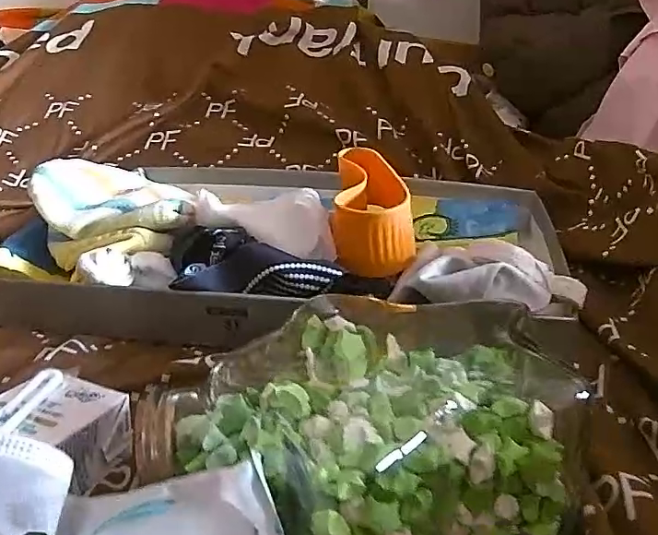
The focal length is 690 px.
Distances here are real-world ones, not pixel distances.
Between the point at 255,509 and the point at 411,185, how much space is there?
42.4 centimetres

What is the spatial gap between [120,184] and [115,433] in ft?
0.726

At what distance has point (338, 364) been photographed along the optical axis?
0.901ft

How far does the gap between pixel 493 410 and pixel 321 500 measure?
73mm

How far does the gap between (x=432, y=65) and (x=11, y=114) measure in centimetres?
47.2

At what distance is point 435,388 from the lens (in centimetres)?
25.2

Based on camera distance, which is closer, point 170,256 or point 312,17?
point 170,256

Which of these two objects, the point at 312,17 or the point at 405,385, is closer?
the point at 405,385

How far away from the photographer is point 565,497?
0.227 metres

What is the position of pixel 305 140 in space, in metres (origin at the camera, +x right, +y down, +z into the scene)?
(-0.022, -0.127, 0.675)

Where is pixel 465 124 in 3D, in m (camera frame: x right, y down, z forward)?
(0.140, -0.149, 0.683)

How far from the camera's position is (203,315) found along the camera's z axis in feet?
1.209

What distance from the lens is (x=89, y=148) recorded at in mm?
645

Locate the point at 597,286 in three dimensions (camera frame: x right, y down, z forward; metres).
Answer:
(0.180, 0.008, 0.436)

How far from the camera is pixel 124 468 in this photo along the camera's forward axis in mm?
273

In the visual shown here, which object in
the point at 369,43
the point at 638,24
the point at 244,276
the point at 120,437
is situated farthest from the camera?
the point at 369,43

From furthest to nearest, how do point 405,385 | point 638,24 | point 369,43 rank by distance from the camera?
point 369,43 > point 638,24 > point 405,385

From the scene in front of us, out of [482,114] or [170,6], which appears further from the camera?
[170,6]

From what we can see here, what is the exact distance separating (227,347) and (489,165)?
370 mm

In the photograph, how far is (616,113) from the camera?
1.904 feet

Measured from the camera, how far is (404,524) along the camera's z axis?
0.680 ft

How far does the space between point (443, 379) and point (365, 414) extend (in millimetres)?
37

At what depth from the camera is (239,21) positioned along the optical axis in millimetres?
836
